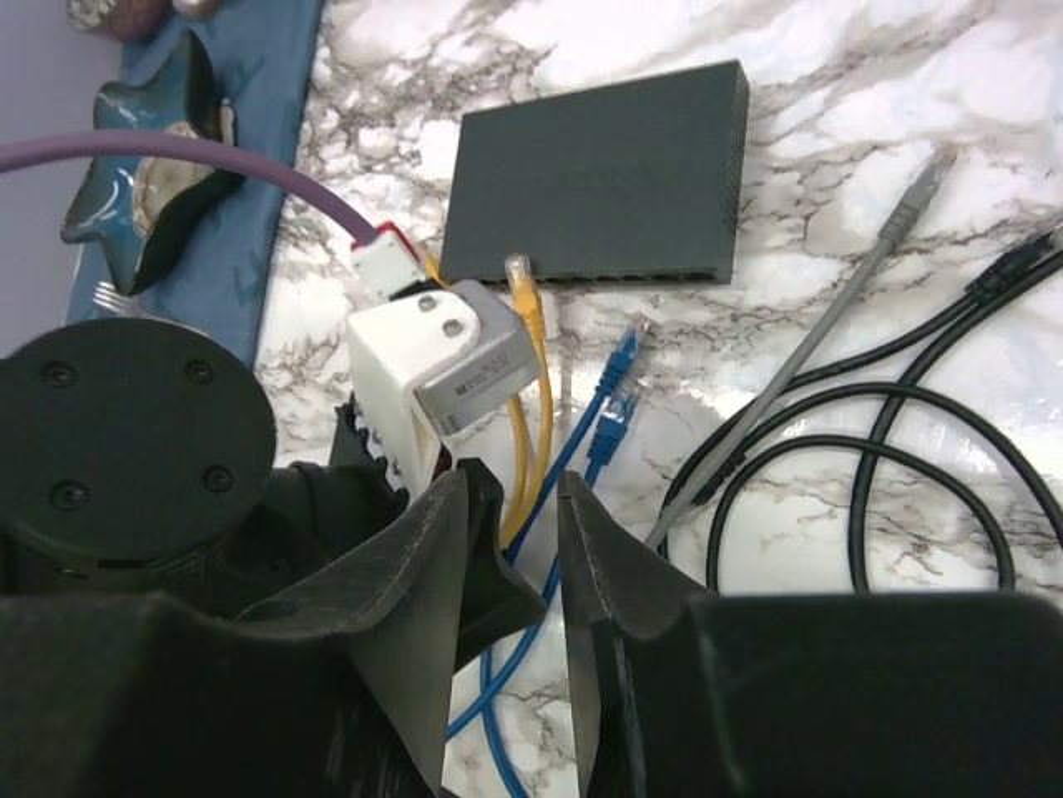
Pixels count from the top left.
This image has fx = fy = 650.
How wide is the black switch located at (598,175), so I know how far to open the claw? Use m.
0.102 meters
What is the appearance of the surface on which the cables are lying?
The cables are lying on a glossy white surface with a grey and brown marble pattern.
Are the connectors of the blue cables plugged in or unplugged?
Unplugged
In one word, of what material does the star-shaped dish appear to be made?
Ceramic
